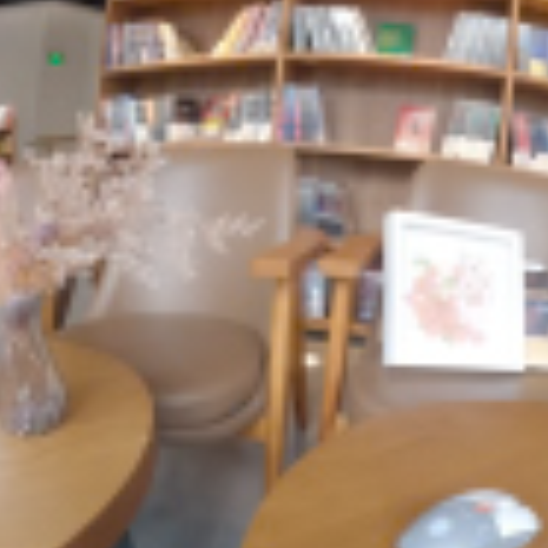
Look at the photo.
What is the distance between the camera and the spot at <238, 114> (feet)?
Approximately 6.8ft.

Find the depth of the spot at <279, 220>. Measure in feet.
The spot at <279, 220> sits about 3.9ft away.

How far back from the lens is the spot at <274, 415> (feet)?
I'd estimate 3.1ft.

